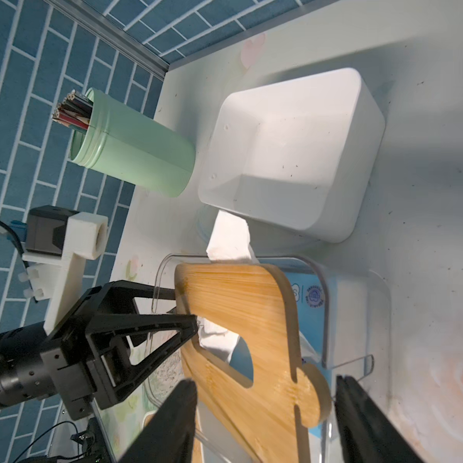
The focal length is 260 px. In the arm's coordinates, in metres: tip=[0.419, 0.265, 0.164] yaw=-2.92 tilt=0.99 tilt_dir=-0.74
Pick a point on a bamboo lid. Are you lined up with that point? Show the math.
Bamboo lid: pixel (246, 313)
Going straight down, the gripper lands at: (307, 375)
Offset right in the picture ~ -0.040 m
Offset up in the picture ~ 0.026 m
Picture right, in the arm's axes = (cos(yaw), sin(yaw)) = (cos(-2.92), sin(-2.92)) = (-0.976, -0.220)
Picture up, in the arm's axes = (-sin(yaw), cos(yaw)) = (0.220, -0.976)
Move = offset right * picture right + offset up * picture up = -0.040 * (-0.976, -0.220) + 0.026 * (0.220, -0.976) = (0.045, -0.017) m
Target = tip + move = (0.419, 0.265) + (0.045, -0.017) = (0.464, 0.248) m
Length of the move = sqrt(0.045**2 + (-0.017)**2) = 0.048 m
Lined up (within 0.02 m)? 0.048 >= 0.02, so no
